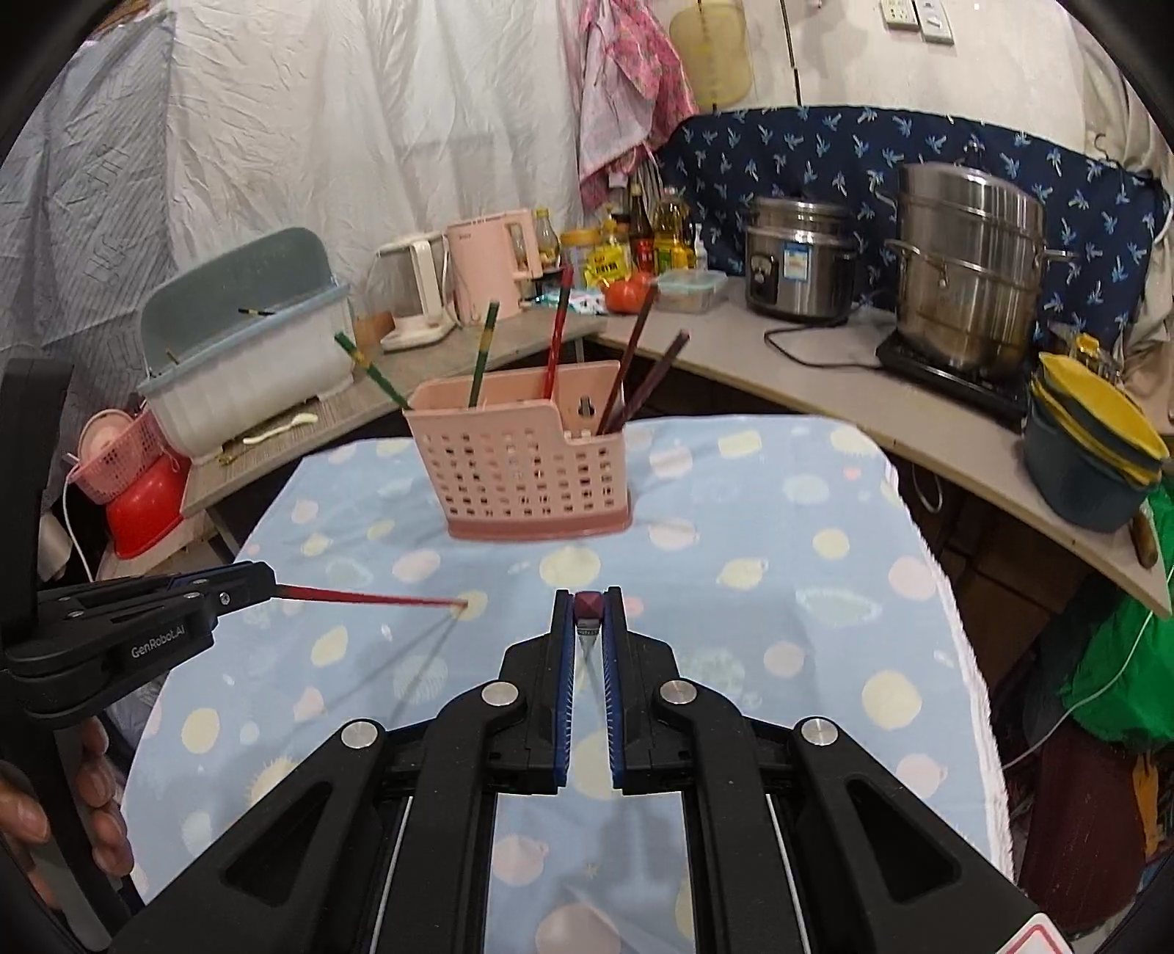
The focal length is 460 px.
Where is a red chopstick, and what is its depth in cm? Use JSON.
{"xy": [552, 369], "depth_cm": 38.8}
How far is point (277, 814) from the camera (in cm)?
4.0
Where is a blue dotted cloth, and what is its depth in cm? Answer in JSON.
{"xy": [772, 551], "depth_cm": 37.2}
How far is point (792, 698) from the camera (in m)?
0.265
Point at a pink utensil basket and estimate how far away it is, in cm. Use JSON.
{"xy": [515, 465], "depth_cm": 38.7}
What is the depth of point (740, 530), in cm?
39.9
